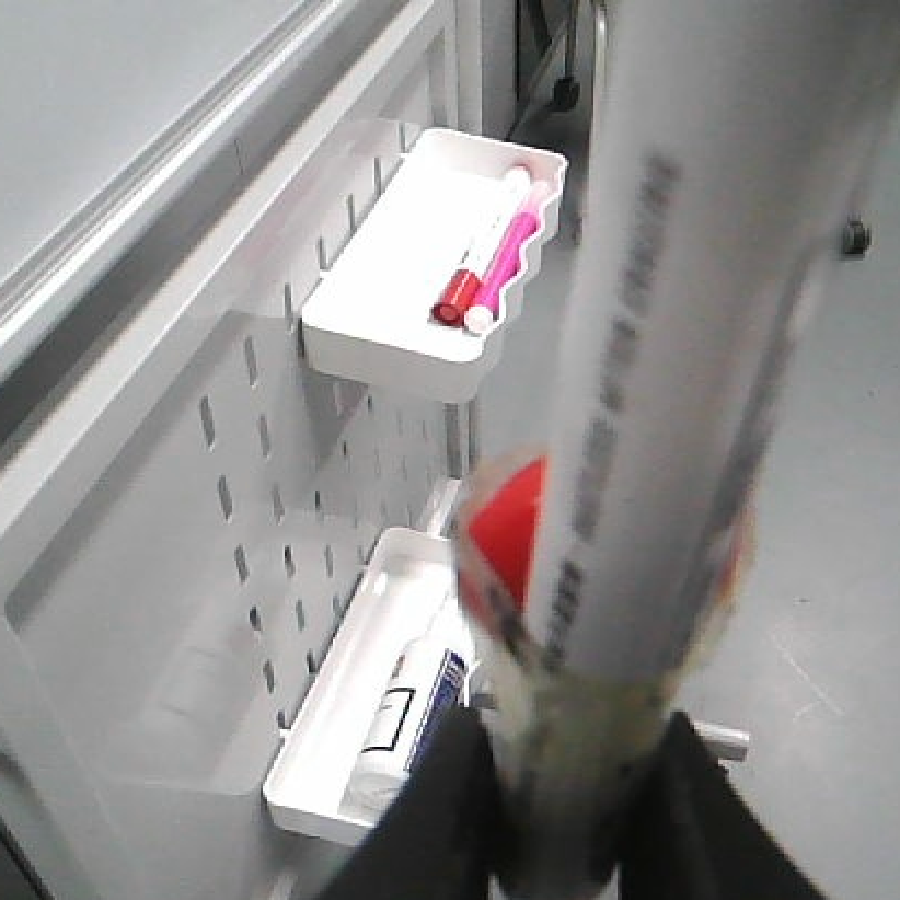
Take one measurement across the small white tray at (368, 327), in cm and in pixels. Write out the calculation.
Physical size ≈ 9.1 cm
Edges: (361, 227), (522, 300)
Size in the image = √((522 − 361)² + (300 − 227)²) = 177 px
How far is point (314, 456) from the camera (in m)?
0.540
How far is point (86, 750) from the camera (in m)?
0.367
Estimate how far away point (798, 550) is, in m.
1.332
